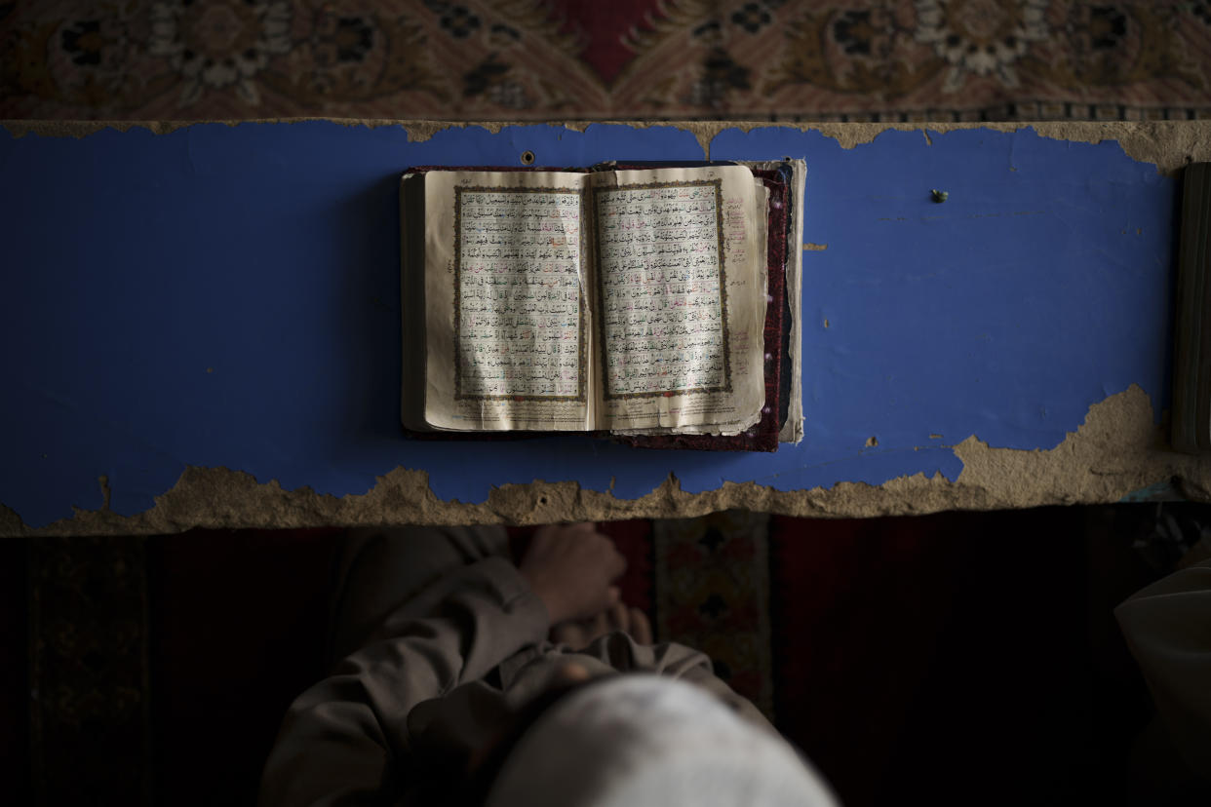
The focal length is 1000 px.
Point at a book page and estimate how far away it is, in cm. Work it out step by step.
Location: (680, 299)
Edge pixels: (680, 169), (682, 430)
Span in pixels = sqrt((682 - 680)^2 + (430 - 169)^2) = 261 px
Actual span: about 24.0 cm
Distance = focal length * actual span / span in pixels = 1000 * 24.0 / 261 = 92.0 cm
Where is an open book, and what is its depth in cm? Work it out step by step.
Location: (589, 300)
Edge pixels: (404, 300), (796, 300)
Span in pixels = 796 - 404 = 392 px
Actual span: about 36.0 cm
Distance = focal length * actual span / span in pixels = 1000 * 36.0 / 392 = 91.8 cm
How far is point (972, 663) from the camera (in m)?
1.32
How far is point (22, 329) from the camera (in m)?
0.93
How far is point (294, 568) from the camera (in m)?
1.32
